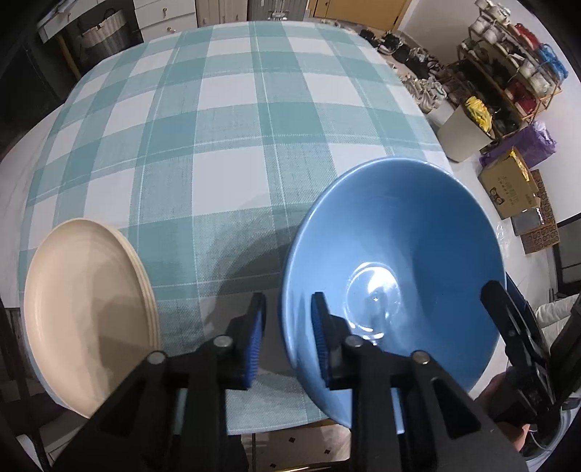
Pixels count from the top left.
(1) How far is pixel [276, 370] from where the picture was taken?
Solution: 17 centimeters
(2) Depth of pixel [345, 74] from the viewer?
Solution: 28 centimeters
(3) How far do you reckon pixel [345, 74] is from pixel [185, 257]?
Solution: 35 centimeters
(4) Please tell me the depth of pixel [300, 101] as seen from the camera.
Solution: 25 centimeters
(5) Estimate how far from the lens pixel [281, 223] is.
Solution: 20 centimeters
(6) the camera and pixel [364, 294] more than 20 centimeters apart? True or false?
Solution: false
